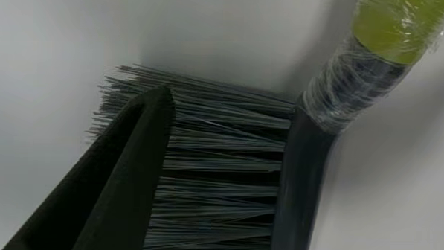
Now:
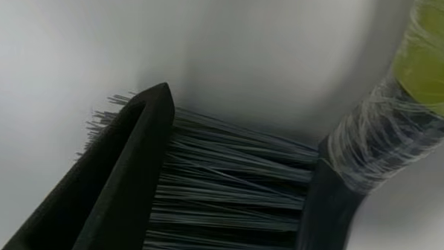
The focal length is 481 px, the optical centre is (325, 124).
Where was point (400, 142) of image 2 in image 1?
[359, 86]
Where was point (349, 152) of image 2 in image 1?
[320, 99]
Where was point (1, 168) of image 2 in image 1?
[19, 140]
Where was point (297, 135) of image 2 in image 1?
[278, 94]
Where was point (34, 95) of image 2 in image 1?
[48, 71]
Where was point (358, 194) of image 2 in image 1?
[330, 135]
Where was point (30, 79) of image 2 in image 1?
[44, 56]
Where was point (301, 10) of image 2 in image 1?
out of view
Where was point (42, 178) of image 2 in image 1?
[56, 147]
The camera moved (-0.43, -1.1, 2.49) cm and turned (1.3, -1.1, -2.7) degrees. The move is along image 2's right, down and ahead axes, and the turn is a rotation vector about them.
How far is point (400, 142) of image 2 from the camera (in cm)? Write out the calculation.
Same point in image 1: (359, 86)
Lens distortion: small
Corrected for the turn = (359, 86) rotated by (-1.3, 1.1, 2.7) degrees = (370, 99)
Shift in y = 99 - 142 = -43 px
Pixels from centre = 99 - 124 = -25 px
Depth = (focal length * move down - pixels from centre * move ahead) / shift = (481 * (-1.1) - (-25) * 2.49) / (-43) = (-529.1 - (-62.25)) / (-43) = -466.85 / (-43) = 10.9 cm
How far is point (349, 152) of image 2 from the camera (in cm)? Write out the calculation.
Same point in image 1: (320, 99)
Lens distortion: small
Corrected for the turn = (320, 99) rotated by (-1.3, 1.1, 2.7) degrees = (330, 110)
Shift in y = 110 - 152 = -42 px
Pixels from centre = 110 - 124 = -14 px
Depth = (focal length * move down - pixels from centre * move ahead) / shift = (481 * (-1.1) - (-14) * 2.49) / (-42) = (-529.1 - (-34.86)) / (-42) = -494.24 / (-42) = 11.8 cm
